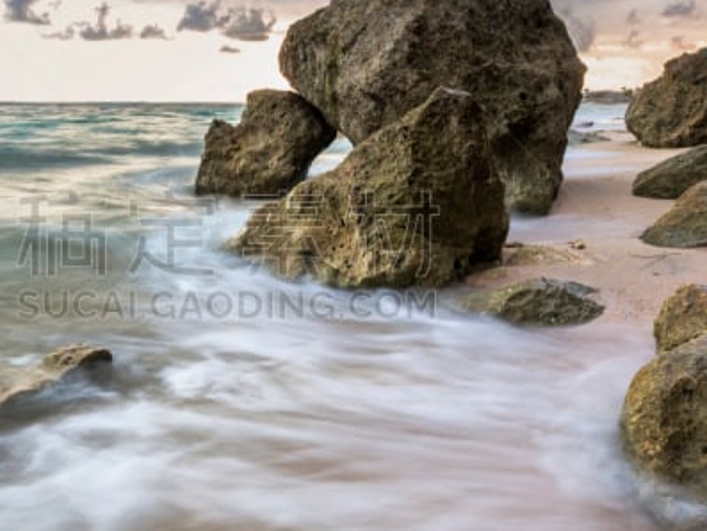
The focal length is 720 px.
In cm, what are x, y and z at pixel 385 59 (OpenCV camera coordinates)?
(34, -245, 878)

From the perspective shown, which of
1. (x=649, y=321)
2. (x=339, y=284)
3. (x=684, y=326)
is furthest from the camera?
(x=339, y=284)

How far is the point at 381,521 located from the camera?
2965mm

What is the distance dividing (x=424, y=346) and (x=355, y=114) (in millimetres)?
4979

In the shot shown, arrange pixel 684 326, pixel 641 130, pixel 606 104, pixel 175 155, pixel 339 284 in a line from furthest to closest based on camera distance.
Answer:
pixel 606 104
pixel 175 155
pixel 641 130
pixel 339 284
pixel 684 326

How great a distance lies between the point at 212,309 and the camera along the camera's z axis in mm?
5811

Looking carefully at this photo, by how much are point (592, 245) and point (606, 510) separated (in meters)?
3.87

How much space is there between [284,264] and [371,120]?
335cm

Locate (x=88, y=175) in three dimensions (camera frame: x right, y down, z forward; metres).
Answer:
(-6.34, -2.16, 16.44)

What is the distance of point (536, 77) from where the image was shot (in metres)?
8.90

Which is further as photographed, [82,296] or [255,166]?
[255,166]

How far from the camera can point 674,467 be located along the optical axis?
9.47ft

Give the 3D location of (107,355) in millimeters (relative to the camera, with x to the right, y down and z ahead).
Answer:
(-1490, 546, 4198)

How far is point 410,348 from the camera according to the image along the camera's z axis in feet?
16.2

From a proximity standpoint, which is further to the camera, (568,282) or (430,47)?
(430,47)

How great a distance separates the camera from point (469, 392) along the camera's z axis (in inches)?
169

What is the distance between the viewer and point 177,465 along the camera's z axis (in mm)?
3352

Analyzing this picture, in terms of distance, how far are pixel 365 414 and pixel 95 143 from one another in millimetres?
23510

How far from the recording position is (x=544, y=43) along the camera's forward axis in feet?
30.5

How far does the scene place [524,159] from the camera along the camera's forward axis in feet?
29.0

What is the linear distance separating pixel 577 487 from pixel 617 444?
1.00 ft

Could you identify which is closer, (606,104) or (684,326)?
(684,326)

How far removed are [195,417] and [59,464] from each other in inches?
33.1
